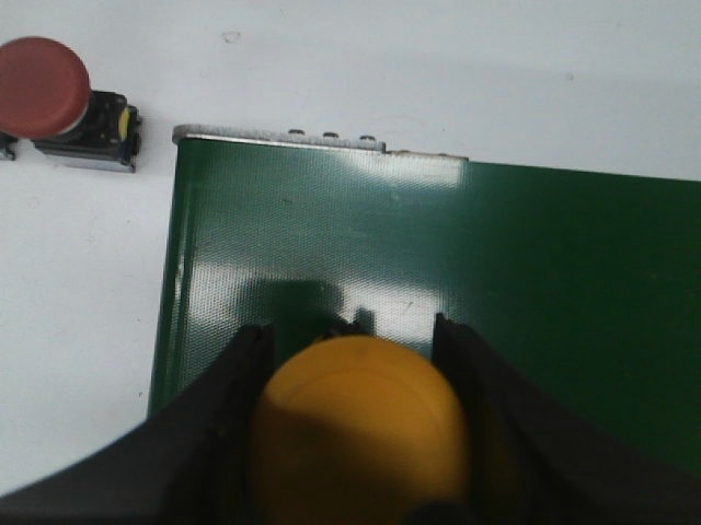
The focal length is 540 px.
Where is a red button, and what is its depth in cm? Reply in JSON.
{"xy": [45, 82], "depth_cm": 19.4}
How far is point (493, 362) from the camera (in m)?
0.104
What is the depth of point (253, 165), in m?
0.200
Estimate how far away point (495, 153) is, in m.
0.281
